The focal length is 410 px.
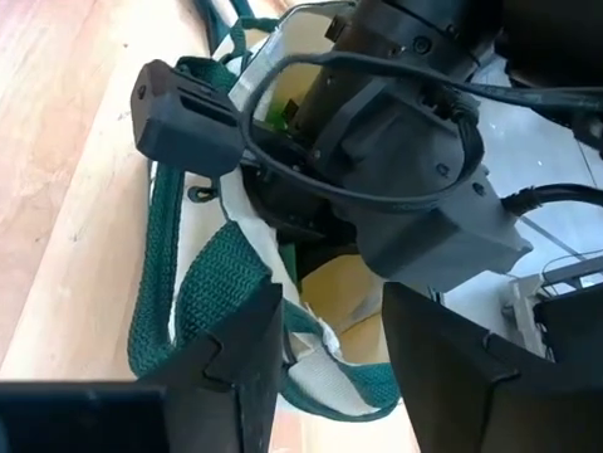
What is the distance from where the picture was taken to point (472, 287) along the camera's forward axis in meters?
2.074

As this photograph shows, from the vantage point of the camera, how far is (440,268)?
0.151 meters

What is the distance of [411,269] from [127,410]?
0.127 m

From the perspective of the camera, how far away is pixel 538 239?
2.786 m

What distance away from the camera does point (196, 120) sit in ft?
0.454

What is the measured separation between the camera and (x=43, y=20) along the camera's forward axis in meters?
0.260

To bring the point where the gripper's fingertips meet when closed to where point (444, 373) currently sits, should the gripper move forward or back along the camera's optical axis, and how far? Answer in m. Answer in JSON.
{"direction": "back", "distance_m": 0.037}

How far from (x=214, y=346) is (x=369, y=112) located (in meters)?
0.110

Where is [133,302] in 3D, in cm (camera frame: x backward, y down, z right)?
(-22.8, 4.3, -9.5)

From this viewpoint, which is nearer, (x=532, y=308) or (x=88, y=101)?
(x=88, y=101)

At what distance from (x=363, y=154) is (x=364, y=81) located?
0.027m

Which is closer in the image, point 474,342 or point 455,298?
point 474,342

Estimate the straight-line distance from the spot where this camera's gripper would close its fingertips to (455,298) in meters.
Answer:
1.992

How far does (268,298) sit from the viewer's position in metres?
0.093

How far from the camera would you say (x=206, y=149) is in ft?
0.465

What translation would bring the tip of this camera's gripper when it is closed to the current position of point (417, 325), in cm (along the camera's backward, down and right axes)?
(2.7, 0.1, 1.5)

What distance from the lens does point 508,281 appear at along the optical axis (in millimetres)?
2339

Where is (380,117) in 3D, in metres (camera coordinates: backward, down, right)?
(-0.151, -0.040, 0.029)

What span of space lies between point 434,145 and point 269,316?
9.6 centimetres

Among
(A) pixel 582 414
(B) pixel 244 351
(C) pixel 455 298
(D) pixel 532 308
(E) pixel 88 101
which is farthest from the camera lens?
(D) pixel 532 308

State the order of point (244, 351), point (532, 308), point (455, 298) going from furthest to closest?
point (532, 308)
point (455, 298)
point (244, 351)

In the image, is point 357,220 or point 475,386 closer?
point 475,386

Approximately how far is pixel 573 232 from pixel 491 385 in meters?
3.884

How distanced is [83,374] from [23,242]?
0.074 metres

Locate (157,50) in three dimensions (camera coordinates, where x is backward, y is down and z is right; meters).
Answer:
(-0.311, -0.135, -0.111)

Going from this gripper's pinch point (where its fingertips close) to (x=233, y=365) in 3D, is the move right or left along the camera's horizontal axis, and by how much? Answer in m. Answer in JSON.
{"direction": "left", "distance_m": 0.019}

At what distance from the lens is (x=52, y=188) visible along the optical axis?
8.80 inches
